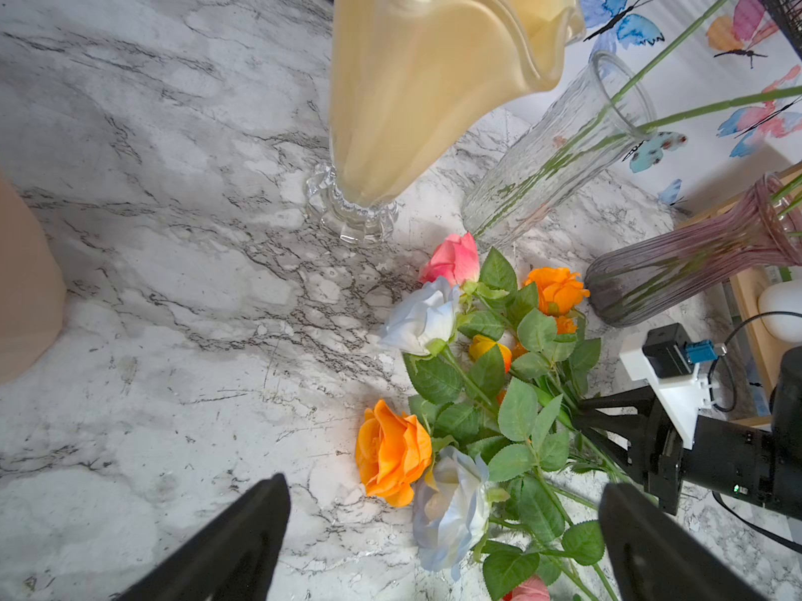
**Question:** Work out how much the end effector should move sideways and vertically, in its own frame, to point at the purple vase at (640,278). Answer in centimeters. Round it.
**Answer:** The gripper should go 24 centimeters to the right and 7 centimeters down.

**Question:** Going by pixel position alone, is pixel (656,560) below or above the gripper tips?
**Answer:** Pixel (656,560) appears below the gripper tips in the 2D image.

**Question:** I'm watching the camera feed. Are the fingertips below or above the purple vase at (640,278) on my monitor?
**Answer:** The fingertips appear below the purple vase at (640,278) in the image.

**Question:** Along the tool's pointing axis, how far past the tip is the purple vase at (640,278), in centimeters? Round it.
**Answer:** About 32 centimeters along the axis.

